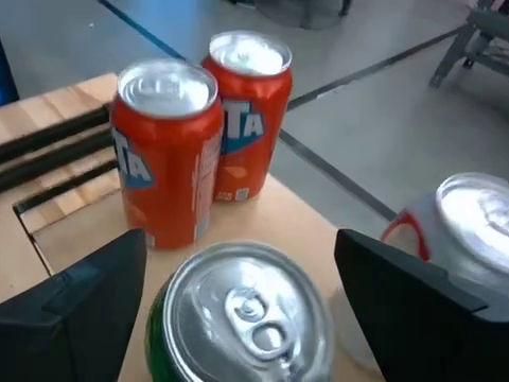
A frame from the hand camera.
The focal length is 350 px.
Query: Can you tell me how I should move the hand, sideways, vertically and forward or back, to get to the green can at (239, 328)?
Result: 0.2 in left, 0.7 in down, 0.6 in back
Query: would 2 in of forward travel leave the gripper short of the tall can at (248, 58)
Result: Yep
